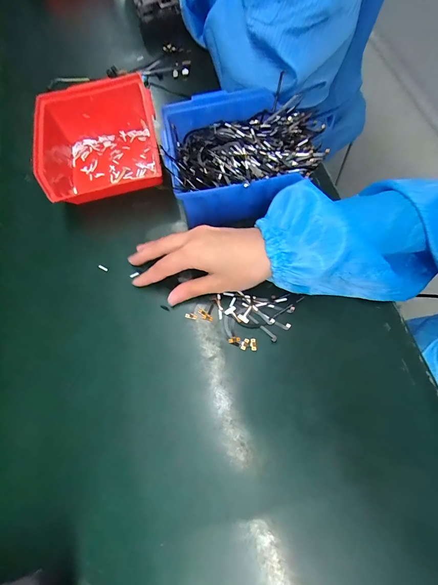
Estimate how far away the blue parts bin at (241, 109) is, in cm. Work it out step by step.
Edge pixels: (169, 173), (303, 173)
Actual size ≈ 14.6 cm
Size in the image = 303 - 169 = 134 px
Focal length ≈ 310 px
Distance = focal length · actual size / size in the image = 310 · 14.6 / 134 = 33.8 cm
